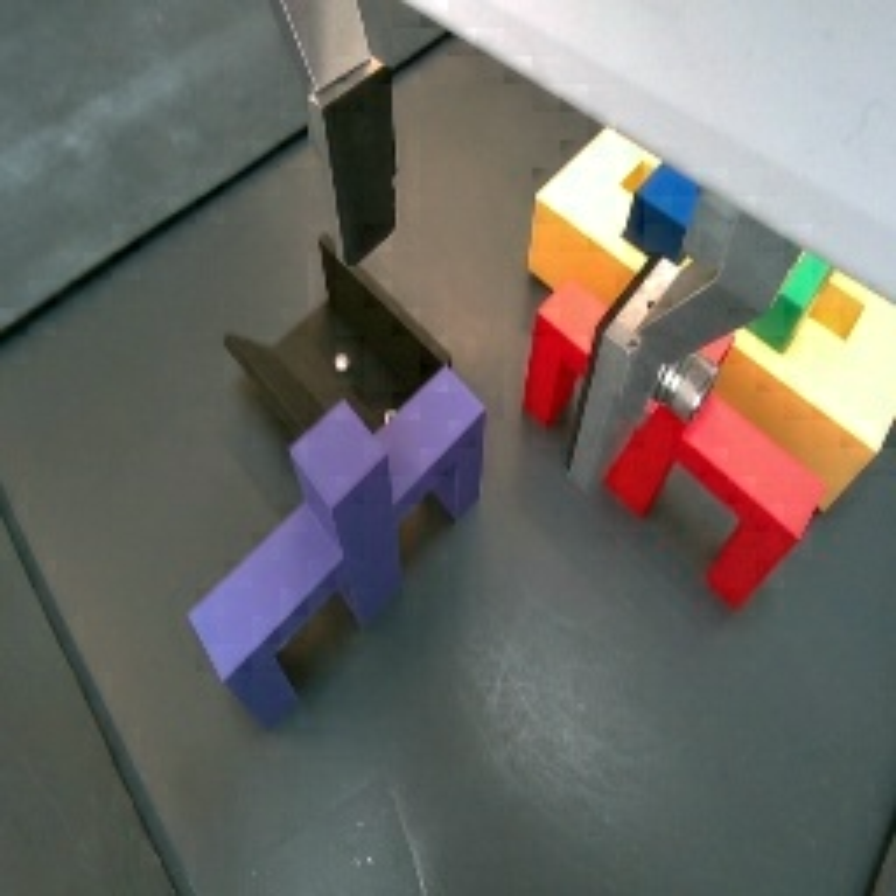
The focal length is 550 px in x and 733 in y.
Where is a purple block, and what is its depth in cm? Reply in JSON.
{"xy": [344, 533], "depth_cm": 23.8}
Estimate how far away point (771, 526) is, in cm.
25.9
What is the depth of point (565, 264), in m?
0.388
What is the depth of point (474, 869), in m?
0.253
